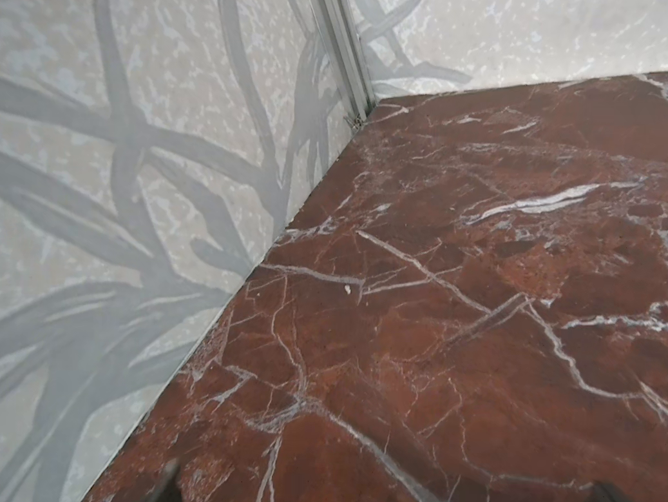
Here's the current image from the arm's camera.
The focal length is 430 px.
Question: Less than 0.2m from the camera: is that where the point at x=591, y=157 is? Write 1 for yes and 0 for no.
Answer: 0

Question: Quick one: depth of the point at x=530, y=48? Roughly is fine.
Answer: 0.46m

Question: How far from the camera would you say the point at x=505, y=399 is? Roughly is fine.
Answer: 0.22m

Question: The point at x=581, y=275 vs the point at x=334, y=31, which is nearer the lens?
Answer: the point at x=581, y=275

